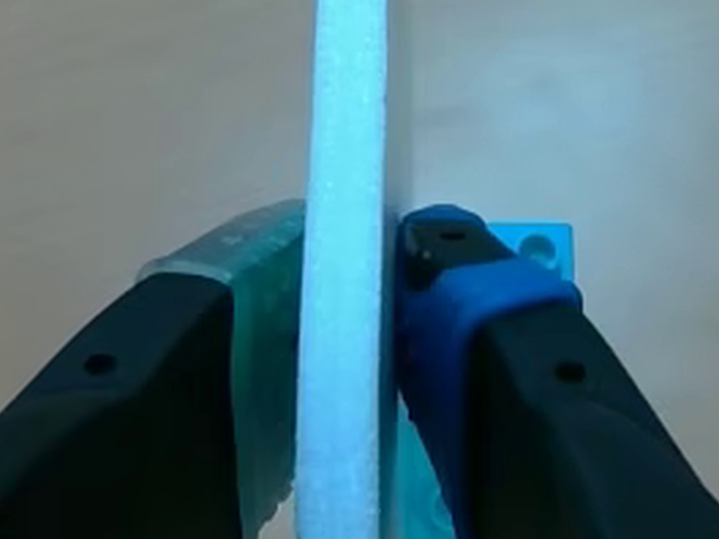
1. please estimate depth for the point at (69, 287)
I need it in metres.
Roughly 0.270 m.
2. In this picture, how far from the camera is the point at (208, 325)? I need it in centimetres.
Roughly 9.7 cm.
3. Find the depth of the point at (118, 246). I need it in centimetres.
Roughly 27.3 cm.
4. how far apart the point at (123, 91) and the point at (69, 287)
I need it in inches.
Roughly 2.3 in.
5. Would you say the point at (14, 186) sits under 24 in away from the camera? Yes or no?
Yes.
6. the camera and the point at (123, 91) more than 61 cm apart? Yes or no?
No.
